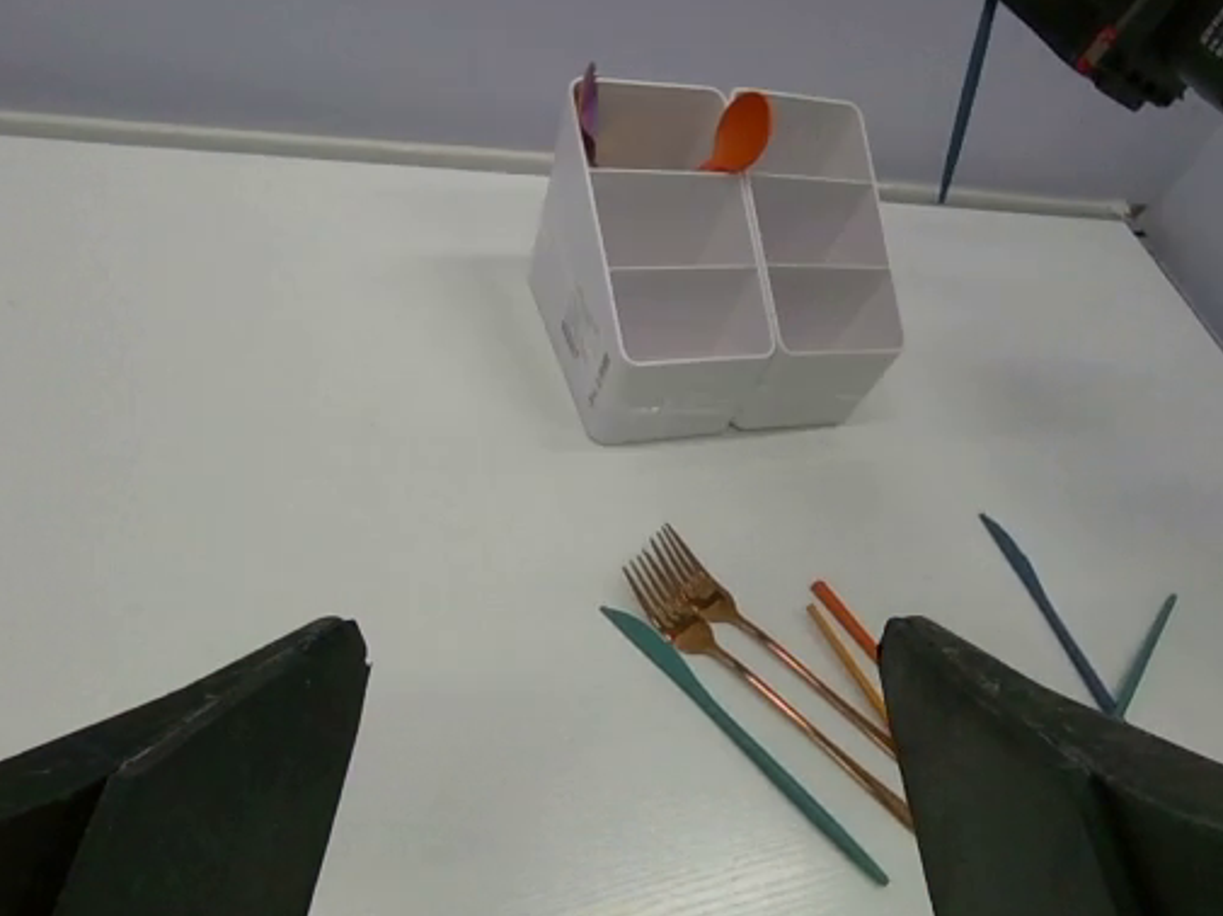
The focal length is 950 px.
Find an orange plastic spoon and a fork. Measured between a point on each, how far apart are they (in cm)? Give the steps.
Orange plastic spoon: pixel (744, 119), depth ~ 51.8 cm
Fork: pixel (655, 585), depth ~ 50.0 cm
Offset in the image plane ~ 25.8 cm
Depth offset = 51.8 - 50.0 = 1.8 cm
Total distance = sqrt(offset in the image plane**2 + depth offset**2) = sqrt(25.8**2 + 1.8**2) = 25.9 cm
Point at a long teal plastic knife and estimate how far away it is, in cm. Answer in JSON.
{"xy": [633, 628], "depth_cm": 48.2}
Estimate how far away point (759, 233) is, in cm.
53.3
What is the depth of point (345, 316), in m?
0.53
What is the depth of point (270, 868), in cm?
11.3
